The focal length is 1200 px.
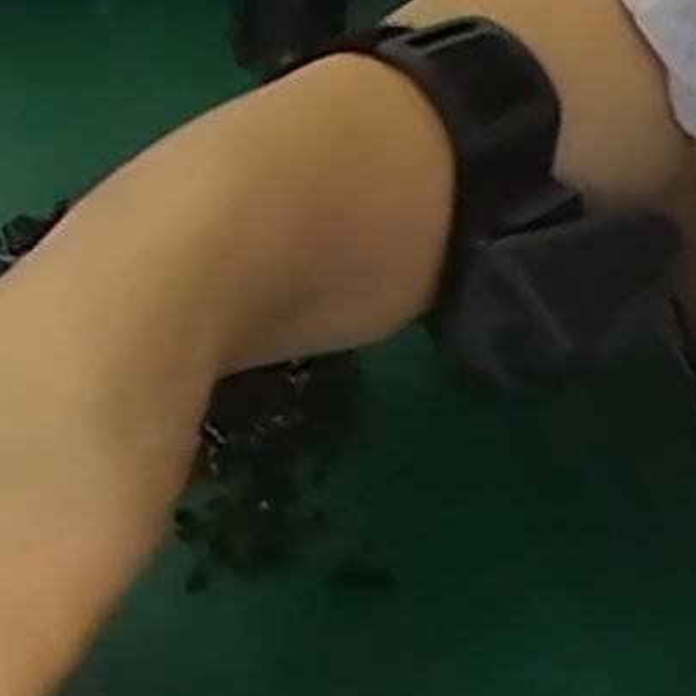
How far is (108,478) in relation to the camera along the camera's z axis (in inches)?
7.22

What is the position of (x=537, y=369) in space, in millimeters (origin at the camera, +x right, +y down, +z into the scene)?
(39, 4, 244)

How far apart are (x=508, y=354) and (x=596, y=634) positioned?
8.5 cm

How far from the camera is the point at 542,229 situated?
0.843 ft

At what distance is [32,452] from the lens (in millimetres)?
178

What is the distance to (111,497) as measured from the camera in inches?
7.24

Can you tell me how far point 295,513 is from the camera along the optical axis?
300 millimetres

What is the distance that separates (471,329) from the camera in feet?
0.801

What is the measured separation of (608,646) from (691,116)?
130 mm

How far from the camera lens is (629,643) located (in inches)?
11.24

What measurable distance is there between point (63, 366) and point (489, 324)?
9.4 centimetres

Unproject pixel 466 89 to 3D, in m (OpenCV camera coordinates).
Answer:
(0.026, -0.056, 0.257)

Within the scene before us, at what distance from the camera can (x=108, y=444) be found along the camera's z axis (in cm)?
18.3

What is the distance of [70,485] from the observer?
0.180m

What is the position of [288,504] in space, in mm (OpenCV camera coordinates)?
(-15, 39, 302)
